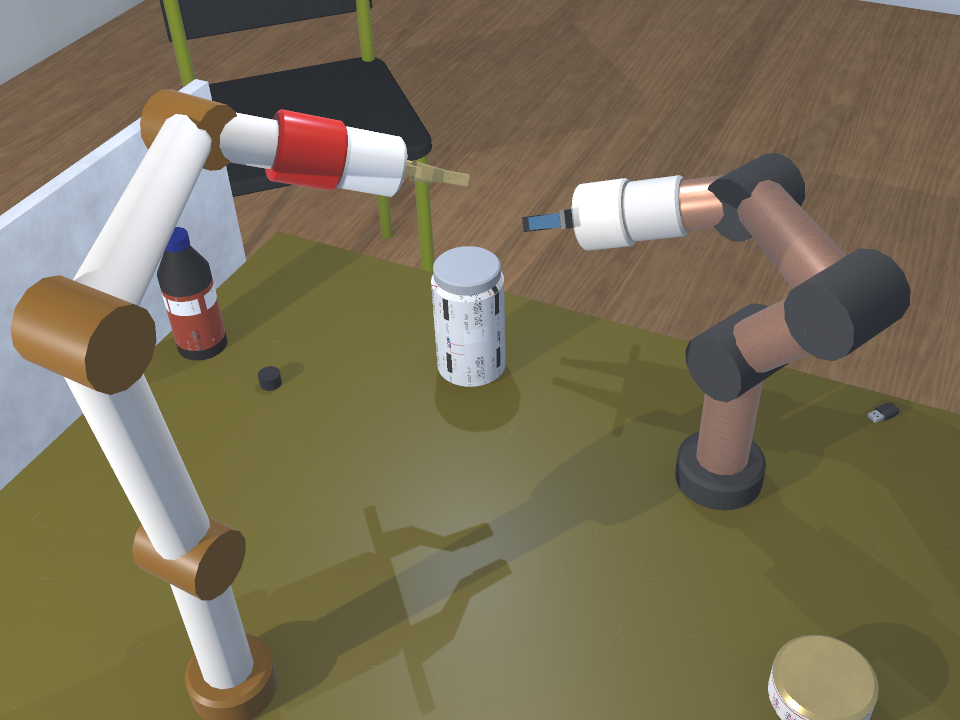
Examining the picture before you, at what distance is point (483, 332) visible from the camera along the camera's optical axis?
1.170 m

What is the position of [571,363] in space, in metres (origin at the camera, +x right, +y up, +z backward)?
(0.106, -0.004, -1.251)

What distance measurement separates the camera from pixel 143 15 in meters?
3.662

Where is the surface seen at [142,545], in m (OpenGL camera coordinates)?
(-0.250, -0.137, -0.800)

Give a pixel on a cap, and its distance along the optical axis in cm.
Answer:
(269, 378), 122.4 cm

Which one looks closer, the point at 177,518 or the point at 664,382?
the point at 177,518

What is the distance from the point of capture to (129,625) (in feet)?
3.268

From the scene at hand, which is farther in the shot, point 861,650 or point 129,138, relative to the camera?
point 129,138

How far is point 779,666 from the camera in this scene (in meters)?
0.902

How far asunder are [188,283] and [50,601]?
37.2 centimetres

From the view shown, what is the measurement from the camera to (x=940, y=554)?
1.028 metres

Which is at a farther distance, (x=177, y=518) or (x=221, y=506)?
(x=221, y=506)

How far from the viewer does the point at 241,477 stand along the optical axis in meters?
1.132

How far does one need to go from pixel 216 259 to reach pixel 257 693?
29.40 inches

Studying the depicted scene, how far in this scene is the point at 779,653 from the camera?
0.914 meters

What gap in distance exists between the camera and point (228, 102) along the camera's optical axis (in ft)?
7.202

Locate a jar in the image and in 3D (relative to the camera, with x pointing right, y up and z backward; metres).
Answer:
[469,316], at (-0.011, 0.046, -1.151)

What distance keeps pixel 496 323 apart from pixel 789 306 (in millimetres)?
386

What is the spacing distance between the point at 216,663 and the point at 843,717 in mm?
507
